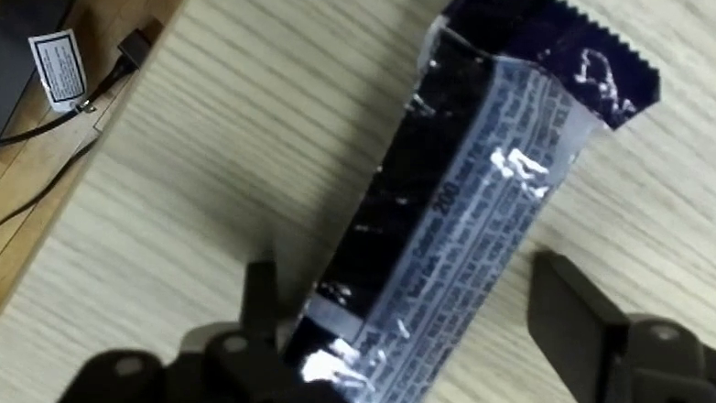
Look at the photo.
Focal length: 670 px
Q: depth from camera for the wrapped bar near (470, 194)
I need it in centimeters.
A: 14 centimeters from the camera.
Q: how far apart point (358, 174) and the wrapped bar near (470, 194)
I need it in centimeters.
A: Just about 3 centimeters.
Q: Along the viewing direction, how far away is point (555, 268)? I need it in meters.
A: 0.16 meters or so.
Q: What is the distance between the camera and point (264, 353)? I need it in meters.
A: It's about 0.11 meters away.
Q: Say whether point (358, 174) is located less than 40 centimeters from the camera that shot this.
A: Yep
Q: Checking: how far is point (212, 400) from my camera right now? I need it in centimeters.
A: 11 centimeters or so.
